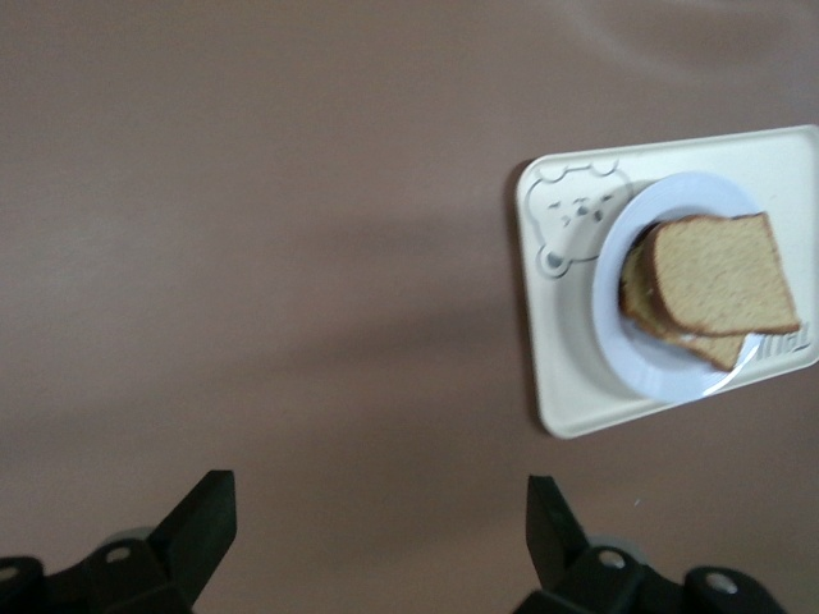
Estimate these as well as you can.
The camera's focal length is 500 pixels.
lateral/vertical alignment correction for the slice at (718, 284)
right by 10.9 in, then up by 2.5 in
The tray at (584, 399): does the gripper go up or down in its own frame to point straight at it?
down
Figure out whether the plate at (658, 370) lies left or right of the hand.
right
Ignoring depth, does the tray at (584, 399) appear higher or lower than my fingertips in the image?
higher
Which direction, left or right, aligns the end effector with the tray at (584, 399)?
right
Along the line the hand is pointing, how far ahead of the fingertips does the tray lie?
12.8 in
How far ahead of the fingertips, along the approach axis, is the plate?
12.7 in
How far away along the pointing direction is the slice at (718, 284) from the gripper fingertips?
10.9 in
